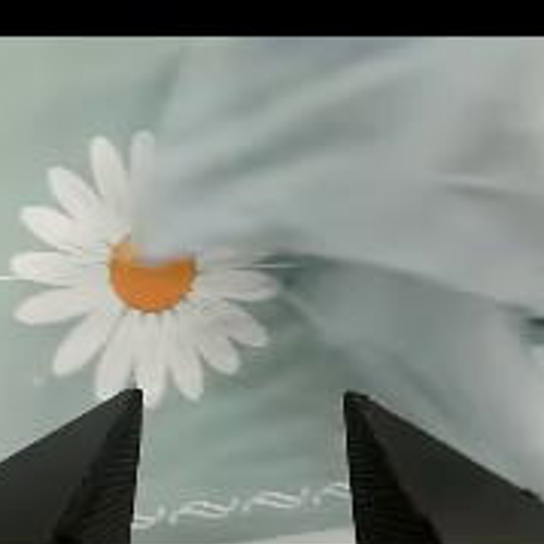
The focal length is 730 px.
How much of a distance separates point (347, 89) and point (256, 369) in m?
0.14

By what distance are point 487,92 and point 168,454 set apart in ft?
0.78

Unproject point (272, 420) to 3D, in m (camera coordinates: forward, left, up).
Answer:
(0.347, 0.000, -0.071)

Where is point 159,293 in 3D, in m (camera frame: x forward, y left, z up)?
(0.329, 0.051, -0.010)

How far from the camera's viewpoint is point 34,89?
311mm

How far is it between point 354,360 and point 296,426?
0.142 ft

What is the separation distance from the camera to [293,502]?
35.1 centimetres

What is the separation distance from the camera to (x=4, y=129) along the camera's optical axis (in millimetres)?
308

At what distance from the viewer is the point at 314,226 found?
350 millimetres

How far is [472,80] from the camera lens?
370 millimetres

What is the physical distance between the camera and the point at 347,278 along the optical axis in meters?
0.36

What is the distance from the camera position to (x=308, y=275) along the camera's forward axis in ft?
1.15

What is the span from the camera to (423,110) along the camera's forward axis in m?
0.36

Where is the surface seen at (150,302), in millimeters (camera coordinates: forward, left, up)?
(328, 55, -14)

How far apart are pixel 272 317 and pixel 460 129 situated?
0.13 meters

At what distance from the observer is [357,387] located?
360 mm

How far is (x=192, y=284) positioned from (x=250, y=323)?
0.110 feet

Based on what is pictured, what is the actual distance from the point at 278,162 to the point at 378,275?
0.243 ft
